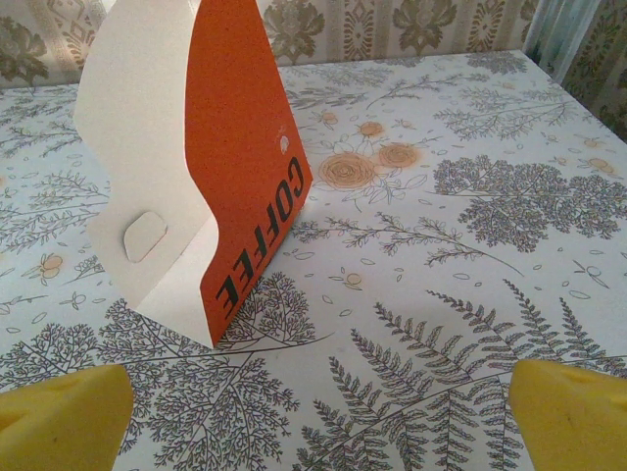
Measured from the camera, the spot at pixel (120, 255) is 18.9 centimeters away.
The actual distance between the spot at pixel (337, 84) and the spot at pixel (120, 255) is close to 25.3 centimeters.
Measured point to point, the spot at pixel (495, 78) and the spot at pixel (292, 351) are 32.4 centimeters apart.
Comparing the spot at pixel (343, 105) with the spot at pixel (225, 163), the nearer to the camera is the spot at pixel (225, 163).
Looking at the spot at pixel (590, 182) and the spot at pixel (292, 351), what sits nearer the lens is the spot at pixel (292, 351).
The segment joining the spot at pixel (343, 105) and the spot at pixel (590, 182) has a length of 19.5 centimeters.
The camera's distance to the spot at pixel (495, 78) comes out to 35.8 centimeters.
